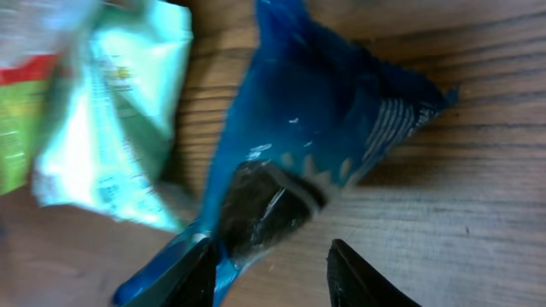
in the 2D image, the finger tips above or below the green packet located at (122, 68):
below
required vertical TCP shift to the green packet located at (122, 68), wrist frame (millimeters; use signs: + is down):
-57
